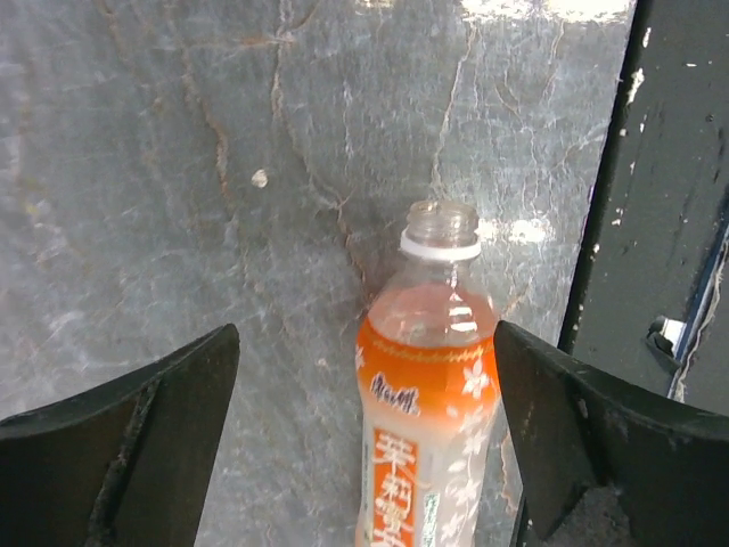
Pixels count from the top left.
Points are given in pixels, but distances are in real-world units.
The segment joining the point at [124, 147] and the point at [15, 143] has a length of 0.044 m.
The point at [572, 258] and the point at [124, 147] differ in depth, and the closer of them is the point at [124, 147].
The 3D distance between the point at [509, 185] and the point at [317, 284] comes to 0.099 m.
